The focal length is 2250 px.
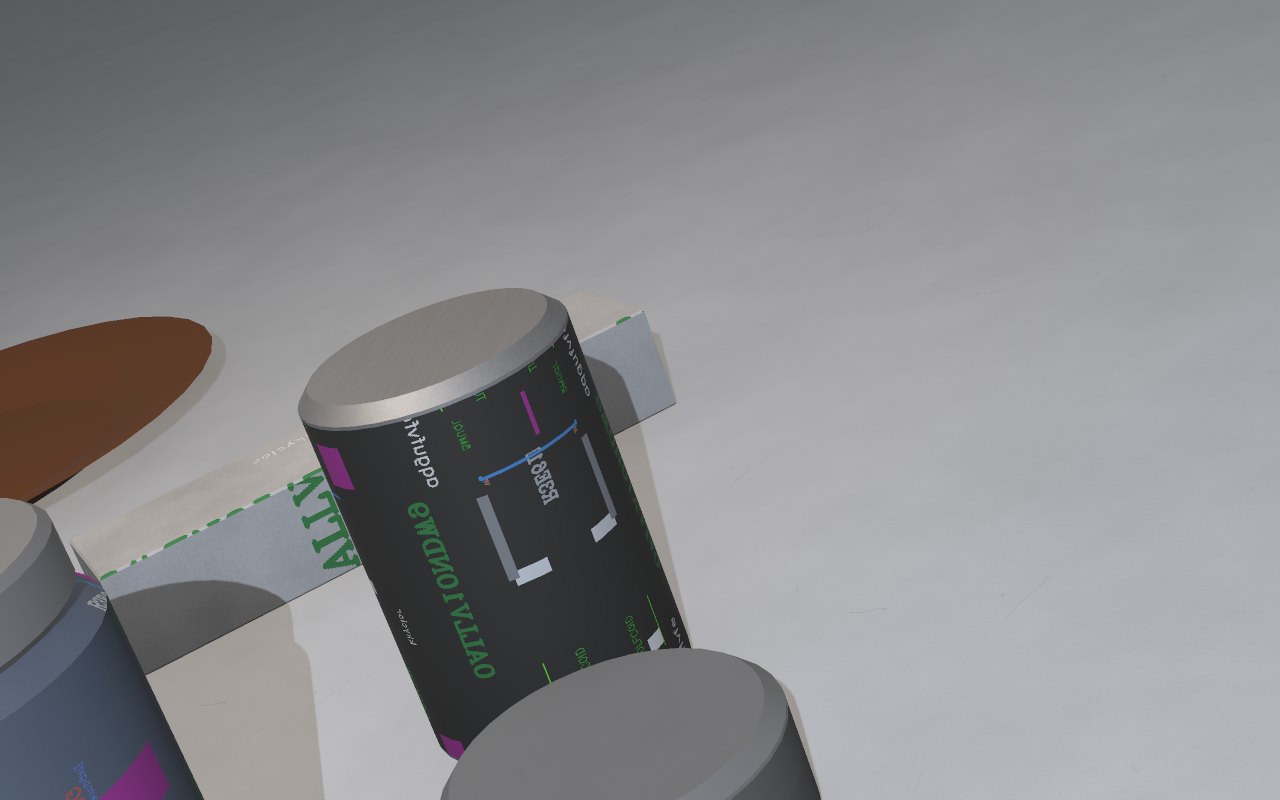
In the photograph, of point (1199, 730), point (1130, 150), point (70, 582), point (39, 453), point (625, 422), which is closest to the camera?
point (70, 582)

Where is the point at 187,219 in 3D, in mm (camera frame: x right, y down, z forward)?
(-264, -105, 1316)

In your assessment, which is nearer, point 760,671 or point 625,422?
point 760,671

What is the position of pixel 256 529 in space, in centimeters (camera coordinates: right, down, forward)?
(-12.5, 4.2, 73.6)

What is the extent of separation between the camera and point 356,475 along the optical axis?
562mm

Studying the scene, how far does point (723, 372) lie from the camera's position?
0.81 meters

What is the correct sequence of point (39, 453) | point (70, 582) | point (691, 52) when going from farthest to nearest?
point (691, 52), point (39, 453), point (70, 582)

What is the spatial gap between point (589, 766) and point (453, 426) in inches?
3.64

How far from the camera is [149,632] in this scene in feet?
2.39

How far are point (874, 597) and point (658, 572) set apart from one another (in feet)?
0.20

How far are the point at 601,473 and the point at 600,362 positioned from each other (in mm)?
203

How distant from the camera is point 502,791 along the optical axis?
51.3cm

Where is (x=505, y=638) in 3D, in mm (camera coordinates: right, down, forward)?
(-34, 60, 571)

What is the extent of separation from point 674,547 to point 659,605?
0.303 feet

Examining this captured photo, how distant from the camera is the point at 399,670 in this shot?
672 mm

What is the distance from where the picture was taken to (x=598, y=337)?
2.542ft

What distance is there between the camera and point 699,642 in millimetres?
625

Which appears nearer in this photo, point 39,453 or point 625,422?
point 625,422

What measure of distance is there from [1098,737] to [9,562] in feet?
0.82

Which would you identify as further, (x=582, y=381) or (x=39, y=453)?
(x=39, y=453)

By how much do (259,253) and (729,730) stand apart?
0.73m

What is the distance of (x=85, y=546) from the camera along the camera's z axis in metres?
0.75

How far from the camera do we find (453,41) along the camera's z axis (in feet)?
5.06
